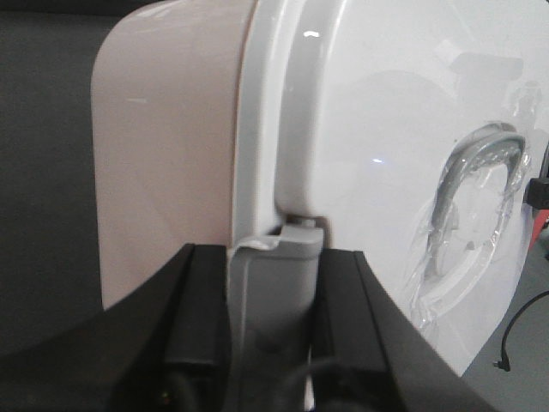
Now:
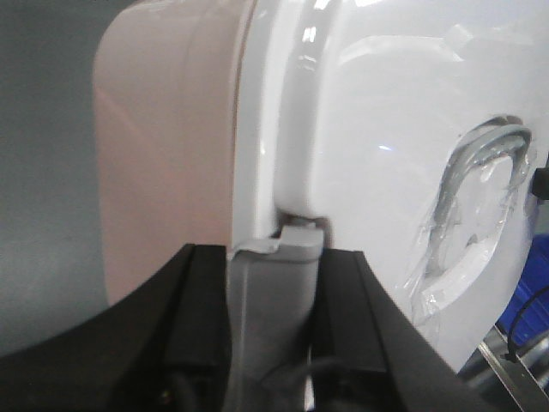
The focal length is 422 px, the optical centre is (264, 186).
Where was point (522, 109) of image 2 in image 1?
[515, 117]
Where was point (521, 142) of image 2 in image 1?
[516, 149]
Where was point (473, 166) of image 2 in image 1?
[469, 172]
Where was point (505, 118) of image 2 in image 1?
[499, 124]
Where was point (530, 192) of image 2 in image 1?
[525, 201]
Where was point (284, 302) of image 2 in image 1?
[285, 299]
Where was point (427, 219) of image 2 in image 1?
[425, 223]
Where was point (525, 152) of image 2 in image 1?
[519, 160]
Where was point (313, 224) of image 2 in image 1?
[313, 223]
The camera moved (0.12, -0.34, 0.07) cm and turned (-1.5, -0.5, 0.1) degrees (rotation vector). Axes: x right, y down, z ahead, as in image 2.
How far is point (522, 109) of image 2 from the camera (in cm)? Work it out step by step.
In image 1: (515, 117)
Lens distortion: small
With the camera's turn undone = (515, 117) rotated by (1.5, 0.5, -0.1) degrees = (521, 105)
Disparity in y = 105 - 109 = -4 px, too small to triangulate
Estimated depth: about 20.6 cm
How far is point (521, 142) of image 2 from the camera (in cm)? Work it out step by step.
In image 1: (516, 149)
Lens distortion: small
With the camera's turn undone = (516, 149) rotated by (1.5, 0.5, -0.1) degrees = (522, 137)
Disparity in y = 137 - 142 = -5 px, too small to triangulate
Estimated depth: about 21.9 cm
